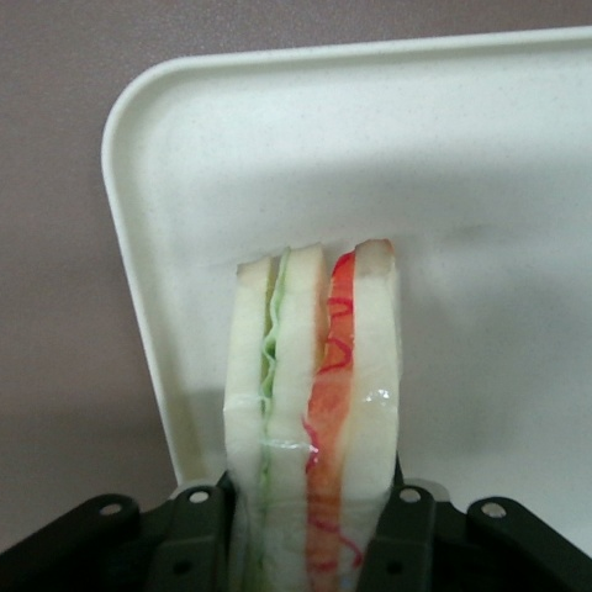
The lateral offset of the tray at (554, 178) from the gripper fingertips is 81 mm to the right.
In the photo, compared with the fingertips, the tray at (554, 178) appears higher.
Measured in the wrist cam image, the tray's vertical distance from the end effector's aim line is 94 mm up.
